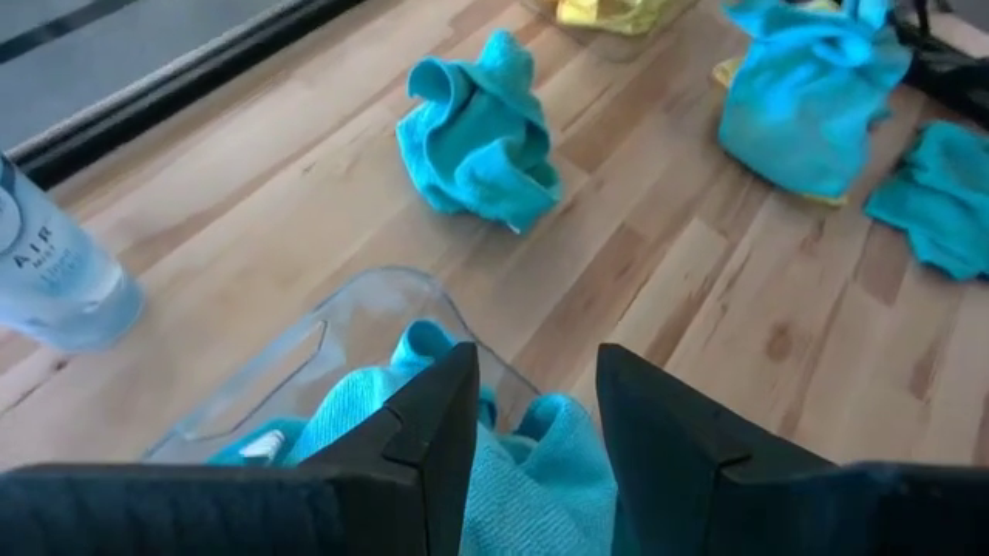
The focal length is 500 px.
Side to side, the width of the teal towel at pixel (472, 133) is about 0.108 meters.
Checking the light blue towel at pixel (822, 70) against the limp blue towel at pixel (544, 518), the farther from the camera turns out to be the light blue towel.
